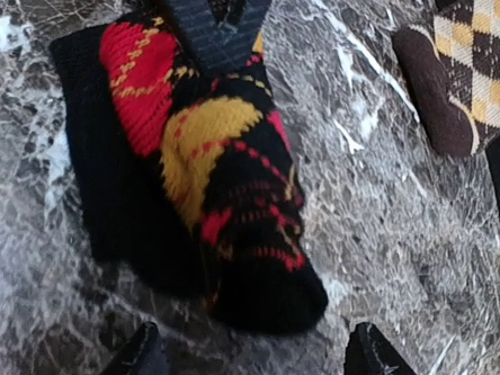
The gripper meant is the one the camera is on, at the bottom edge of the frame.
Query: Fingertips to the marble at (15, 319), what's the distance (millimeters)? Roughly is fine. Tell me briefly.
Result: roughly 69 mm
Query: Tell me how far the end effector's fingertips are from the sock at (193, 197). (in millimeters) Roughly is fine. Tell me briefly.
Result: About 49 mm from the sock at (193, 197).
